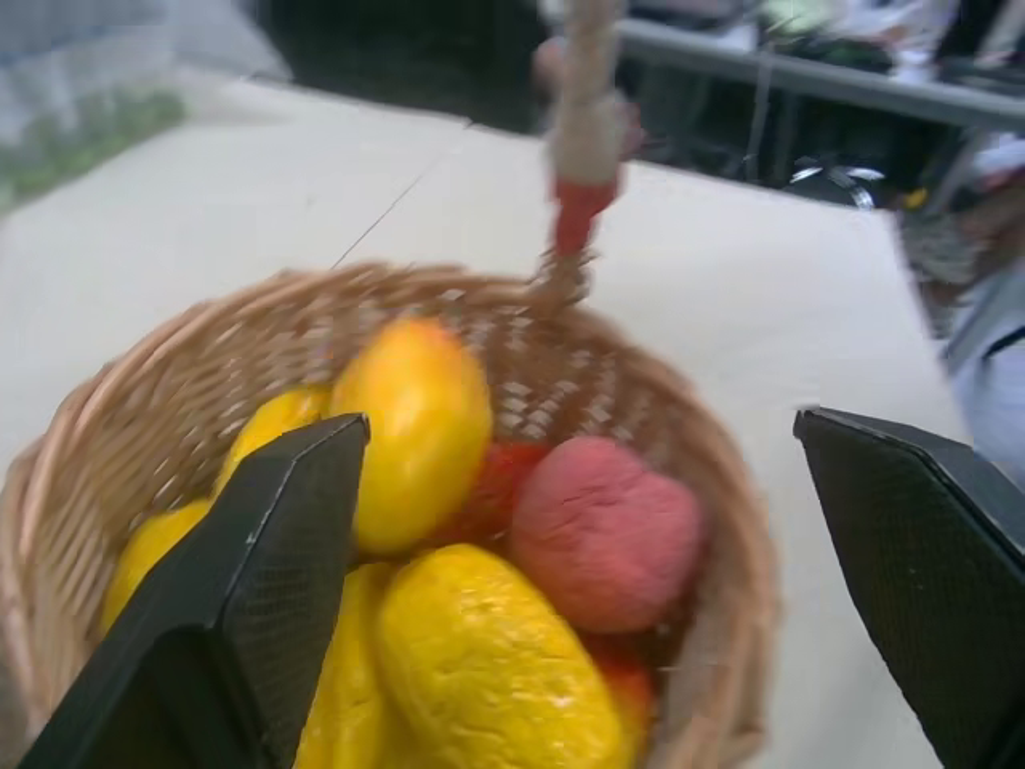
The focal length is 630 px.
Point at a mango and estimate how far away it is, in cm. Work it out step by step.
Pixel: (492, 680)
Edge pixels: (411, 727), (573, 632)
Size in the image = √((573 - 411)² + (727 - 632)²) = 188 px
Real size ≈ 4.9 cm
Depth = focal length × real size / size in the image = 630 × 4.9 / 188 = 16.4 cm
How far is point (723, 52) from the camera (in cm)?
94.2
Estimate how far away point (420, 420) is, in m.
0.199
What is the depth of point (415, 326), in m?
0.223
